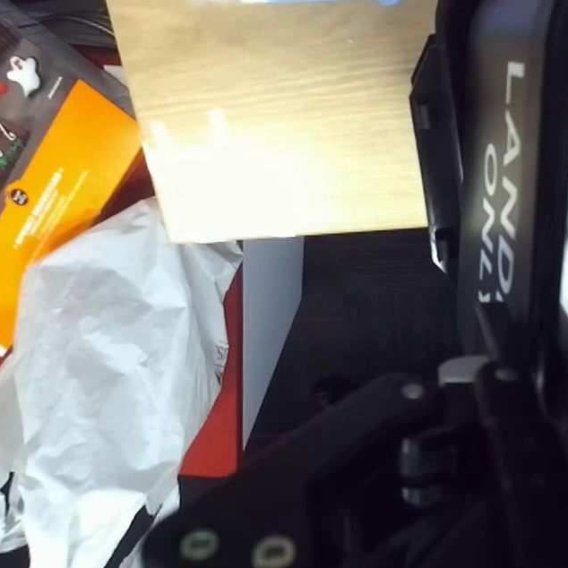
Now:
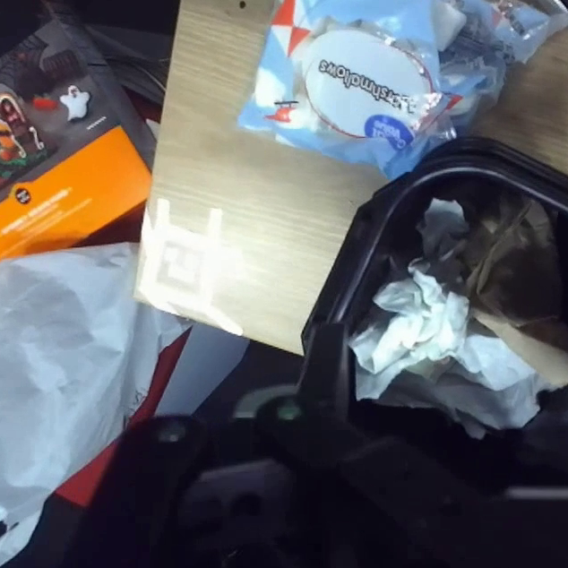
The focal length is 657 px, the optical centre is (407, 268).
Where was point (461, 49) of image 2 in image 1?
out of view
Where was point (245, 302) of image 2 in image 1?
[288, 198]
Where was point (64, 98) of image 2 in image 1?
[11, 75]
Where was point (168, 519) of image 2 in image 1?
on the gripper
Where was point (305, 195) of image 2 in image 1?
[302, 53]
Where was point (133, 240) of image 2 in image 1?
[148, 195]
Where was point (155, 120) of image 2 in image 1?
[113, 64]
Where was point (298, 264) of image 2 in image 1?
[325, 135]
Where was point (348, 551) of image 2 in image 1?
on the gripper
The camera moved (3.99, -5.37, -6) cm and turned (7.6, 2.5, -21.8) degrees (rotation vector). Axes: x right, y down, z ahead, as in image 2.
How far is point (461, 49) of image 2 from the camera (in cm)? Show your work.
Match in image 1: out of view, so can't triangulate
Estimated depth ≈ 45.9 cm
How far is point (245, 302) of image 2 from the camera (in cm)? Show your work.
Match in image 1: (288, 198)
Lens distortion: small
Without the rotation = (288, 198) rotated by (-7.6, -2.5, 21.8) degrees = (278, 239)
Shift in y = 239 - 302 = -63 px
Pixels from centre = 239 - 268 = -29 px
Depth = (focal length * move down - pixels from centre * move ahead) / shift = (657 * (-5.37) - (-29) * (-6)) / (-63) = (-3528.09 - 174) / (-63) = -3702.09 / (-63) = 58.8 cm
